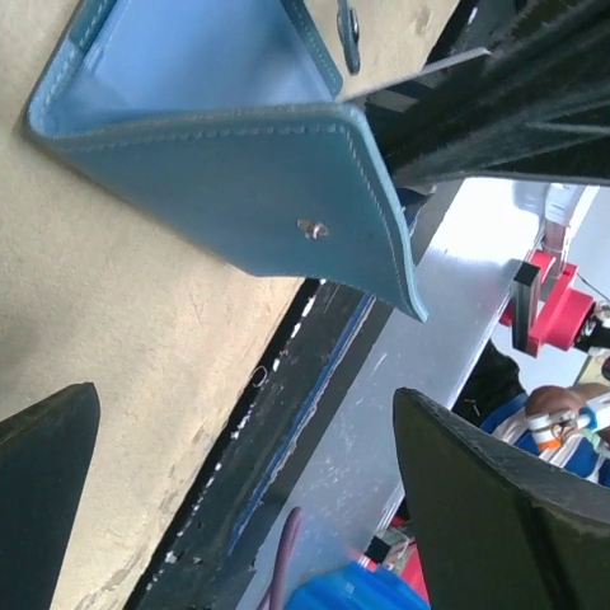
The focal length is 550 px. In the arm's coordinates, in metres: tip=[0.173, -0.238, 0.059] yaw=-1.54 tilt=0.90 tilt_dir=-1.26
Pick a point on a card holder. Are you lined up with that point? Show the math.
Card holder: at (258, 159)
Going straight down, the gripper lands at: (115, 320)
Offset right in the picture ~ 0.002 m
Offset up in the picture ~ 0.067 m
Picture right, in the arm's axes = (cos(yaw), sin(yaw)) = (cos(-1.54), sin(-1.54)) = (0.031, -1.000)
Picture up, in the arm's axes = (-sin(yaw), cos(yaw)) = (1.000, 0.031)
Move = offset right * picture right + offset up * picture up = 0.002 * (0.031, -1.000) + 0.067 * (1.000, 0.031) = (0.067, 0.000) m
New position = tip + move = (0.173, -0.238) + (0.067, 0.000) = (0.240, -0.238) m
Distance to move = sqrt(0.067**2 + 0.000**2) = 0.067 m
Lined up (within 0.02 m)? 0.067 >= 0.02, so no
